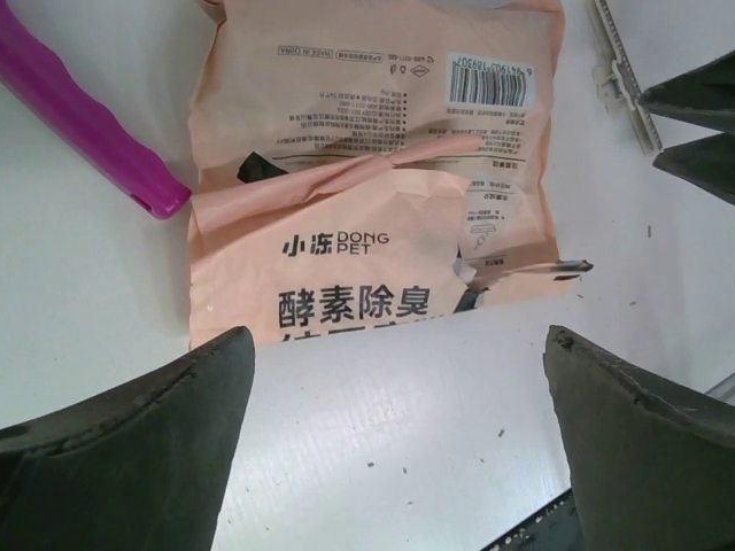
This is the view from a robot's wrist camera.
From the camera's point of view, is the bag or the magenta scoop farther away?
The bag, I'd say.
